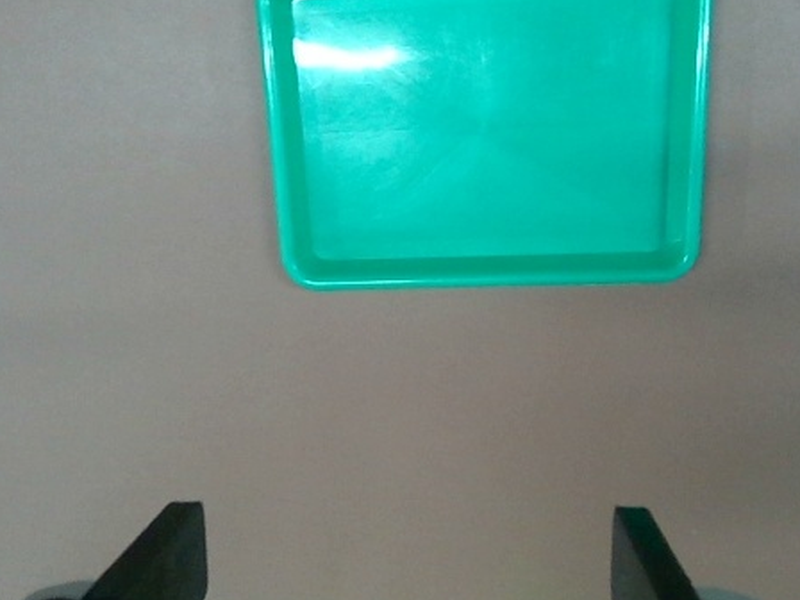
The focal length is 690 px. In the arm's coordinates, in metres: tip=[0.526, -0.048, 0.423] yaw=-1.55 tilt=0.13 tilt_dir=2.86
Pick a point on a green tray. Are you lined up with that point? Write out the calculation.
Green tray: at (484, 274)
Where the gripper would land: (461, 252)
Gap right in the image ≈ 0.020 m
Gap up in the image ≈ -0.014 m
Image right, in the arm's axes = (cos(yaw), sin(yaw)) = (cos(-1.55), sin(-1.55)) = (0.021, -1.000)
Image up, in the arm's axes = (-sin(yaw), cos(yaw)) = (1.000, 0.021)
Move = gap right × image right + gap up × image up = 0.020 × (0.021, -1.000) + (-0.014) × (1.000, 0.021) = (-0.014, -0.020) m
New position = tip + move = (0.526, -0.048) + (-0.014, -0.020) = (0.512, -0.068) m
Distance to move = √((-0.014)² + (-0.020)²) = 0.024 m
Lined up (within 0.02 m)? 0.024 ≥ 0.02, so no
